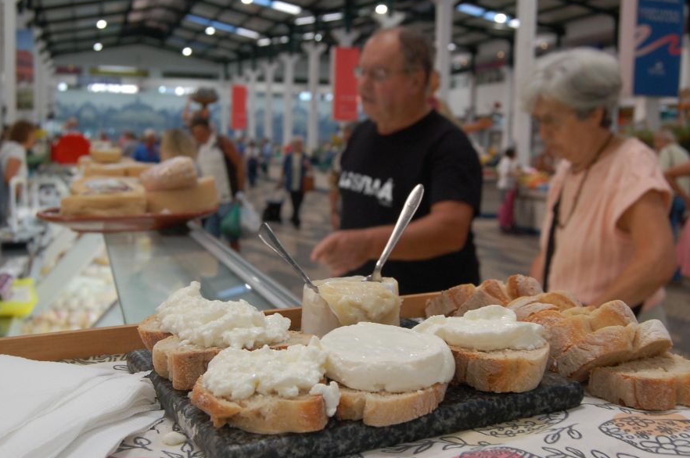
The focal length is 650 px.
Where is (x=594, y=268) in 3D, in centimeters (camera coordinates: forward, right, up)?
(227, 87, -14)

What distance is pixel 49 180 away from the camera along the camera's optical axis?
8.17 m

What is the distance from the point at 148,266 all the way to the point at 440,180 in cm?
115

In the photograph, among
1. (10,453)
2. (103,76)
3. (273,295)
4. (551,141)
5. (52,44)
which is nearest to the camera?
(10,453)

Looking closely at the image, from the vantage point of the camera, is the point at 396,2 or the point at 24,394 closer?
the point at 24,394

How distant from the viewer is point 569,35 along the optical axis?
22.5 m

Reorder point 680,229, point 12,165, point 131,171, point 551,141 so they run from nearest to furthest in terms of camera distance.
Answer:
point 551,141, point 131,171, point 12,165, point 680,229

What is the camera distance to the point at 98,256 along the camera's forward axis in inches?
124

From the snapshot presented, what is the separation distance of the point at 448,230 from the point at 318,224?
10848 millimetres

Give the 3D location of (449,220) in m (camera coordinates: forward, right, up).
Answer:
(2.50, 0.40, 0.03)

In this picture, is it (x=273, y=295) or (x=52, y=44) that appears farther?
(x=52, y=44)

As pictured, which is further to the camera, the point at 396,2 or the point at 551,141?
the point at 396,2

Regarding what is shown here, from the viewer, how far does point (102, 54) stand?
39.4 m

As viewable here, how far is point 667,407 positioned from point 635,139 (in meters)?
1.61

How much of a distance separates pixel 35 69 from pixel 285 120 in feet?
35.9

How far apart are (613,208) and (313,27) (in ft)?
76.4

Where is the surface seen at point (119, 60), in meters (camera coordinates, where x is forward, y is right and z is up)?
(39.85, -13.83, 10.33)

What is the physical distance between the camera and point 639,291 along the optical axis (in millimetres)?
2064

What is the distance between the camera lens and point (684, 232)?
5800mm

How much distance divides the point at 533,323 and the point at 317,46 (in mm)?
24149

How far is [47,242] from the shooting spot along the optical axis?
4.72 meters

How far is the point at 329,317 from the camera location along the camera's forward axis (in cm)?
106

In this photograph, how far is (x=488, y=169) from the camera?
15.7 meters
